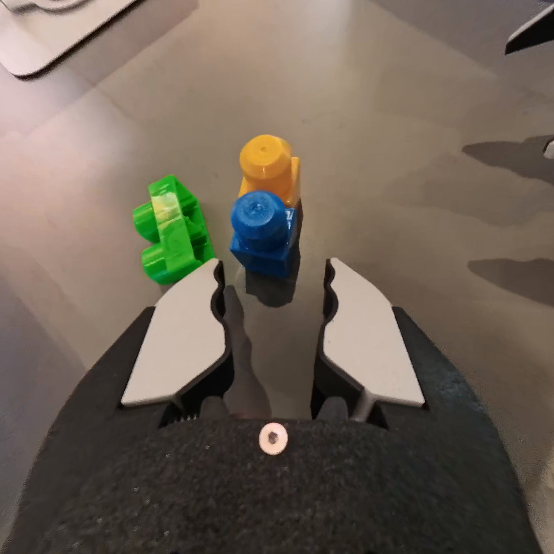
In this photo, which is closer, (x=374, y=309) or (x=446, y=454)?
(x=446, y=454)

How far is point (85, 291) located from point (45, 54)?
0.874 ft

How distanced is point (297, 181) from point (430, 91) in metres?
0.149

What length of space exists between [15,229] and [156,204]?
0.149 metres

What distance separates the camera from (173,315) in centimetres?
8.6

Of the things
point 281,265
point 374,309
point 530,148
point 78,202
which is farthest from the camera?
point 78,202

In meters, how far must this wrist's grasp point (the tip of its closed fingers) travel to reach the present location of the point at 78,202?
0.180

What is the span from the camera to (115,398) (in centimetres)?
6.0

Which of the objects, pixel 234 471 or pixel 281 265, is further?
pixel 281 265

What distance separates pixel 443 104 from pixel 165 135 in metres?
0.227

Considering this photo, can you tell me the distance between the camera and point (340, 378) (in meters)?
0.066

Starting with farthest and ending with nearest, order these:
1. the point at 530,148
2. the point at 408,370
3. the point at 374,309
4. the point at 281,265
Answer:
the point at 530,148 → the point at 281,265 → the point at 374,309 → the point at 408,370

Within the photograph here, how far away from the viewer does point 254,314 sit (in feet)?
0.510

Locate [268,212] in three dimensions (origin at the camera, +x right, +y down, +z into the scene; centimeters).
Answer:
(-0.4, -2.9, 10.5)

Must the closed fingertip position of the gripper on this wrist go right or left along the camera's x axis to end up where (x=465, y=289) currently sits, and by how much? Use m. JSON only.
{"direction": "right", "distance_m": 0.119}

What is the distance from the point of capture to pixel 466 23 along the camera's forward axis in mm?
198

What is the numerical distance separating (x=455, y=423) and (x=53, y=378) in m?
0.223

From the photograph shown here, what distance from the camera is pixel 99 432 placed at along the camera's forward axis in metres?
0.053

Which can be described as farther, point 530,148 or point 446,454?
point 530,148

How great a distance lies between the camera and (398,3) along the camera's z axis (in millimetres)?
212

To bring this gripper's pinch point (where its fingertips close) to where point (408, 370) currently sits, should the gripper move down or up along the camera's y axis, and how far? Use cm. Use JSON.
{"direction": "down", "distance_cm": 3.6}

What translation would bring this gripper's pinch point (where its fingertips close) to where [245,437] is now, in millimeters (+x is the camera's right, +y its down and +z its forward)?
(-6, 43, -94)

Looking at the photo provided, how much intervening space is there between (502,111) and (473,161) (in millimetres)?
50

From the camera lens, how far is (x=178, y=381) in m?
0.064

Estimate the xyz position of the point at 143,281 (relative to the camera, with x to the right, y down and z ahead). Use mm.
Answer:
(-97, 3, 170)

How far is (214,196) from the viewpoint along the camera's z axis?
0.181 m

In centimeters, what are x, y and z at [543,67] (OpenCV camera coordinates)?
(20.5, -16.1, 17.9)
